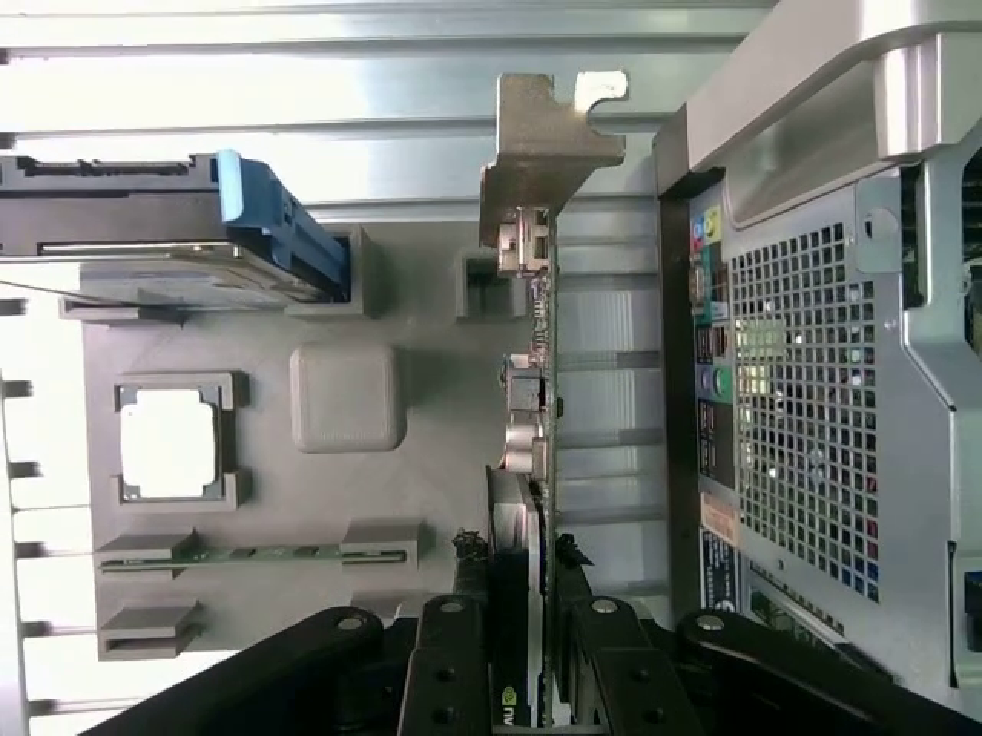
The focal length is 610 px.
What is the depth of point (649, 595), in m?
0.309
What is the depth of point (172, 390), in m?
0.276
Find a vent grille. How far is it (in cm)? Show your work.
Pixel: (806, 351)
Edges: (802, 234), (810, 564)
Span in pixels = sqrt((810 - 802)**2 + (564 - 234)**2) = 330 px
True span ~ 11.0 cm
Depth = focal length * true span / span in pixels = 610 * 11.0 / 330 = 20.3 cm
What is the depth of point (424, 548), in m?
0.298
